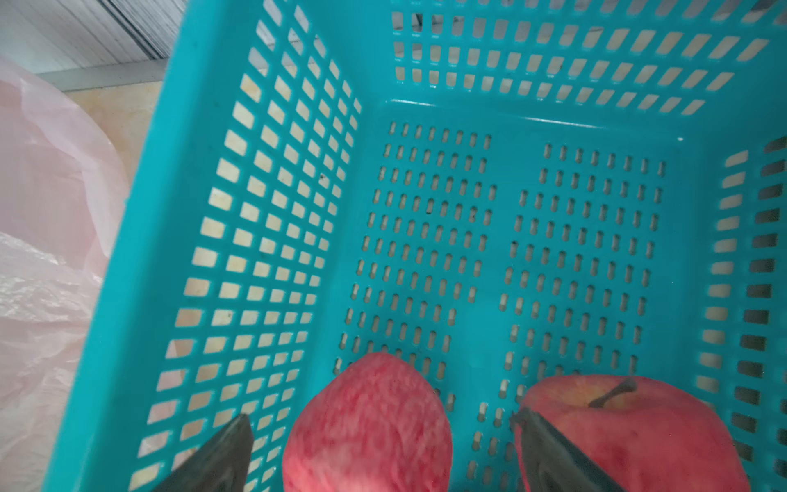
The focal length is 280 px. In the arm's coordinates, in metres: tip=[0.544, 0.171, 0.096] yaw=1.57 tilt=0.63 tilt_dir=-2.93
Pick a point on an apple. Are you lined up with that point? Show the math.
Apple: pixel (362, 447)
Going straight down, the gripper lands at: (398, 396)
Offset right in the image ≈ -0.012 m
Offset up in the image ≈ -0.014 m
Image right, in the arm's axes = (cos(yaw), sin(yaw)) = (cos(1.57), sin(1.57)) = (0.001, 1.000)
Image up, in the arm's axes = (-sin(yaw), cos(yaw)) = (-1.000, 0.001)
Move = offset right * image right + offset up * image up = -0.012 * (0.001, 1.000) + (-0.014) * (-1.000, 0.001) = (0.014, -0.012) m
Goal = tip + move = (0.544, 0.171) + (0.014, -0.012) = (0.558, 0.159) m
Distance to move = sqrt(0.014^2 + (-0.012)^2) = 0.018 m
Lined up (within 0.02 m)? 0.018 < 0.02, so yes
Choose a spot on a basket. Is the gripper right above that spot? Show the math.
Basket: pixel (263, 213)
Going straight down, the gripper lands at: (398, 396)
Offset right in the image ≈ -0.059 m
Offset up in the image ≈ 0.073 m
Image right, in the arm's axes = (cos(yaw), sin(yaw)) = (cos(1.57), sin(1.57)) = (0.001, 1.000)
Image up, in the arm's axes = (-sin(yaw), cos(yaw)) = (-1.000, 0.001)
Move = offset right * image right + offset up * image up = -0.059 * (0.001, 1.000) + 0.073 * (-1.000, 0.001) = (-0.073, -0.059) m
Goal = tip + move = (0.544, 0.171) + (-0.073, -0.059) = (0.471, 0.112) m
Distance to move = sqrt((-0.073)^2 + (-0.059)^2) = 0.094 m
Lined up (within 0.02 m)? 0.094 >= 0.02, so no
